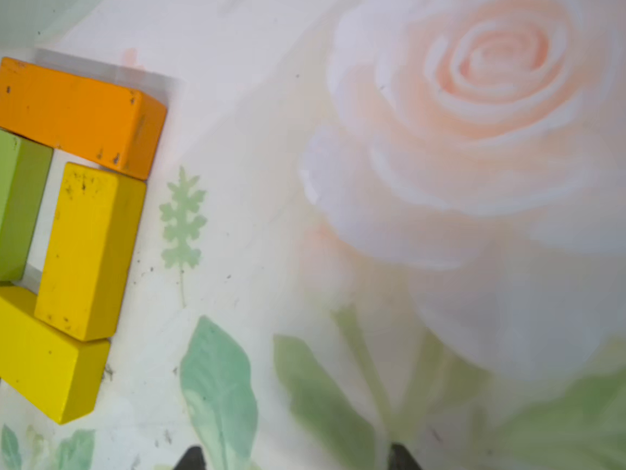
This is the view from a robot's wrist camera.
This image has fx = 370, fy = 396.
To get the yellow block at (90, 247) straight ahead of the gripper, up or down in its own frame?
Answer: up
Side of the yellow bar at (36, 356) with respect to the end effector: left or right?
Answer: left
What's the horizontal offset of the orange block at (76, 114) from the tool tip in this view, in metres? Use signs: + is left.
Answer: +0.09
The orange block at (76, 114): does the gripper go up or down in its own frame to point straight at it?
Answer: up
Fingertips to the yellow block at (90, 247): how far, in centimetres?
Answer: 10
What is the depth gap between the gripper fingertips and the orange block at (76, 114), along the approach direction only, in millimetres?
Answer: 85
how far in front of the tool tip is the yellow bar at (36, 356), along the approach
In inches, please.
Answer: 2
